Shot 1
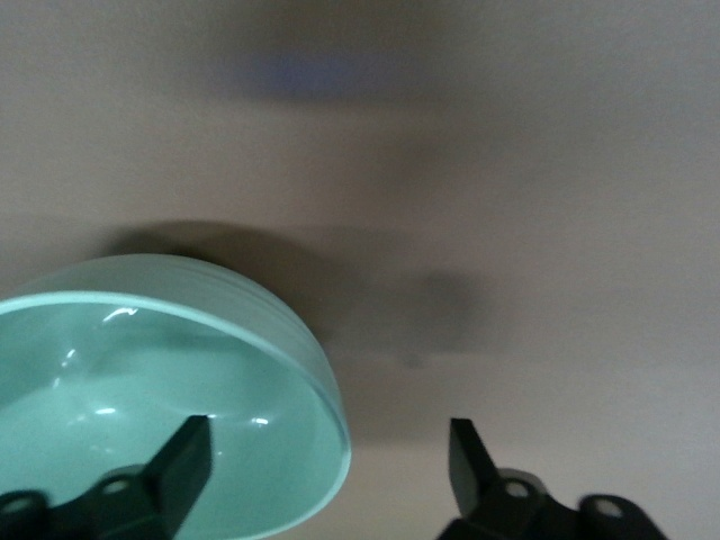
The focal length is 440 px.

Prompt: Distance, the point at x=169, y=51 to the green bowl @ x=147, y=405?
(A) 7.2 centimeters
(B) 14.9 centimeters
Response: B

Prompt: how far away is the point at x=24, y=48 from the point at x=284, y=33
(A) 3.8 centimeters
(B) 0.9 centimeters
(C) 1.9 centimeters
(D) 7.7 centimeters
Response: D

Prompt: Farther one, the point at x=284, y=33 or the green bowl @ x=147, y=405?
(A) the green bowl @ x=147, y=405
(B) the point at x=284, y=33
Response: A

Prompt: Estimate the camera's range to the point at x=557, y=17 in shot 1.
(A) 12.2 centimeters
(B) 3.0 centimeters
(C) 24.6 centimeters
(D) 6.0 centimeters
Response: A

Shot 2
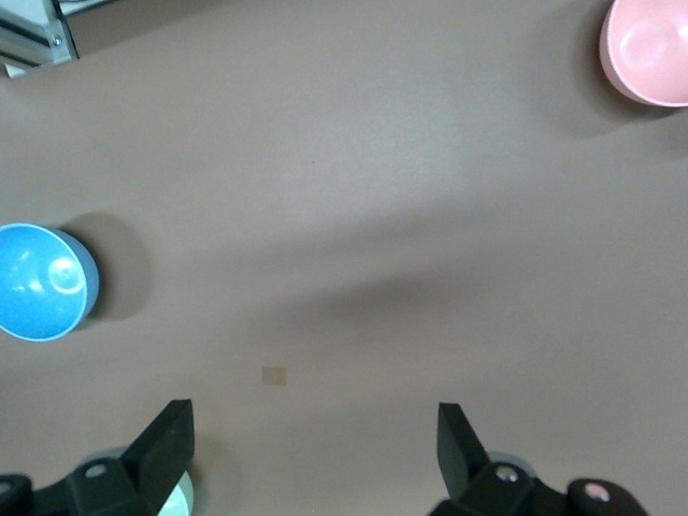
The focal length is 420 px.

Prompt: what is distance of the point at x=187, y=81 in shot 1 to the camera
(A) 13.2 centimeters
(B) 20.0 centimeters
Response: A

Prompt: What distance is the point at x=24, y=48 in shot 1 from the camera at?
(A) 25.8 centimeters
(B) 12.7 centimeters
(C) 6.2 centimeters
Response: B

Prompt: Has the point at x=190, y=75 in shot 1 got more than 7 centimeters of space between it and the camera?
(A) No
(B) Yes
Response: B

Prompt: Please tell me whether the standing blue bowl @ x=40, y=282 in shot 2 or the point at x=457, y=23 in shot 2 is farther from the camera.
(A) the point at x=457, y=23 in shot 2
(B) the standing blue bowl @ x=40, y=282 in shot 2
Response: B

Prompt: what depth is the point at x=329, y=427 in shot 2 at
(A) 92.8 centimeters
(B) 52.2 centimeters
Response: B

